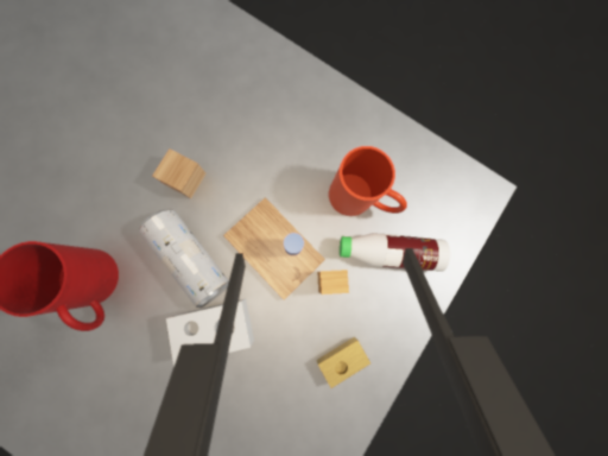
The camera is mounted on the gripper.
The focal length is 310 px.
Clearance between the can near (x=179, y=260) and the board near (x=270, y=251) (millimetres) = 31
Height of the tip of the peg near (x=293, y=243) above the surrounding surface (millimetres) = 66
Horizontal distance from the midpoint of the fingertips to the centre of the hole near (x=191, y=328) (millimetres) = 160
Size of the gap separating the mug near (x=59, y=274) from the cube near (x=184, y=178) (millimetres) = 125
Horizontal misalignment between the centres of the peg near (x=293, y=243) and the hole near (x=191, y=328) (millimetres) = 166
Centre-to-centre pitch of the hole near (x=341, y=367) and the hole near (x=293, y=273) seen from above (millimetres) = 140
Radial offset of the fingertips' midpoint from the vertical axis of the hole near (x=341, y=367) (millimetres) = 143
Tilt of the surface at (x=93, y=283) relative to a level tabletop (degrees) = 90
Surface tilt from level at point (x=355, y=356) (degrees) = 0
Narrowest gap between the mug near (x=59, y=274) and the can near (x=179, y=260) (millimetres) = 58
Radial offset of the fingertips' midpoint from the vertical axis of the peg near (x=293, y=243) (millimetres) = 31
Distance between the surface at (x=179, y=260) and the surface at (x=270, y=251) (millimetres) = 119
